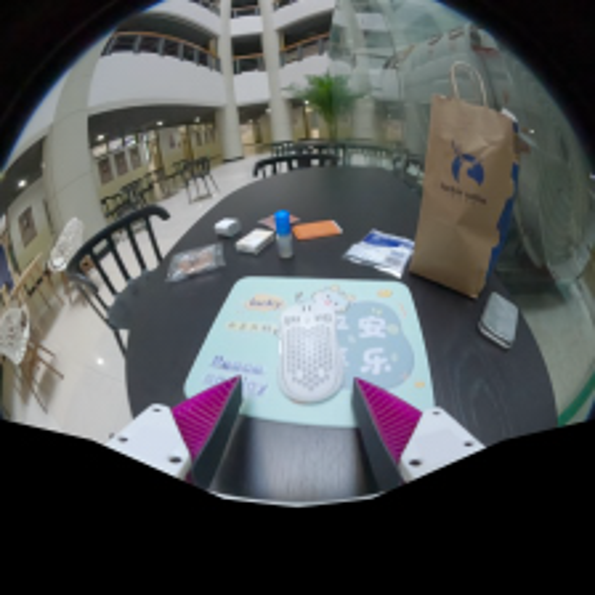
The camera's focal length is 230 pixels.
So how far away from us is the spot at pixel 181,359 in this picture? Report lengths in cm.
It's 25.1 cm away.
Which sits closer to the camera, the spot at pixel 253,397 or the spot at pixel 131,285, in this frame?
That's the spot at pixel 253,397.
Estimate the distance that separates the spot at pixel 181,359 and the spot at pixel 333,476. Report lengths in cm.
21.2 cm
i need the depth for the spot at pixel 325,176
Report lengths in cm.
That's 92.7 cm.
The spot at pixel 349,203 vs the spot at pixel 104,293: is the first one nearer the camera? Return a boolean.
true
